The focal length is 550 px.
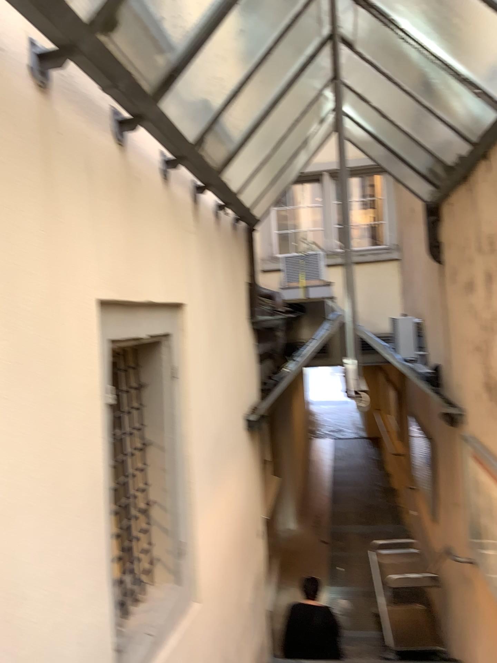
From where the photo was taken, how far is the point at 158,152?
273cm

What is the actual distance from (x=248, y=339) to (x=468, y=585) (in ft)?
8.52

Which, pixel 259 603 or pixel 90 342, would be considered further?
pixel 259 603

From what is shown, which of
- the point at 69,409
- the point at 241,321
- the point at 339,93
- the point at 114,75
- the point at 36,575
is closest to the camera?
the point at 36,575

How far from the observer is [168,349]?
2992 millimetres

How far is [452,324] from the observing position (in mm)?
4457

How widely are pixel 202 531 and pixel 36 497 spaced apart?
6.28 feet

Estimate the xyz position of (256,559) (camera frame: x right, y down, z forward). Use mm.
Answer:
(61, 2072, 4977)

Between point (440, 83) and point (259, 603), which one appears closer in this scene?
point (440, 83)

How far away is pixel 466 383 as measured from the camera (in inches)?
163

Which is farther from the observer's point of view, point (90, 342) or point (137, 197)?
point (137, 197)

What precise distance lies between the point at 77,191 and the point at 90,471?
960 millimetres

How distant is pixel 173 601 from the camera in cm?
291

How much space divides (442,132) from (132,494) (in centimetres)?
273

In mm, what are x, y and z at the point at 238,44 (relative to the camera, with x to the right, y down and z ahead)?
(-51, -1272, 2461)

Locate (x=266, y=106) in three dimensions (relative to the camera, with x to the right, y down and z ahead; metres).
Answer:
(0.10, -1.31, 3.24)

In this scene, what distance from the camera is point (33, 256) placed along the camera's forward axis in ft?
5.23

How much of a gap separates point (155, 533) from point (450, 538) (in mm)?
2771

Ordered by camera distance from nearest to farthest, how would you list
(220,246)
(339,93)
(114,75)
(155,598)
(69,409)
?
(69,409), (114,75), (155,598), (339,93), (220,246)

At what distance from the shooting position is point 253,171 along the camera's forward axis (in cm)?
402

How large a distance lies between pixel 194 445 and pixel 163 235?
1236mm

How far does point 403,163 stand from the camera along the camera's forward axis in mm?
4293

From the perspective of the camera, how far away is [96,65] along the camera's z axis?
1.81m
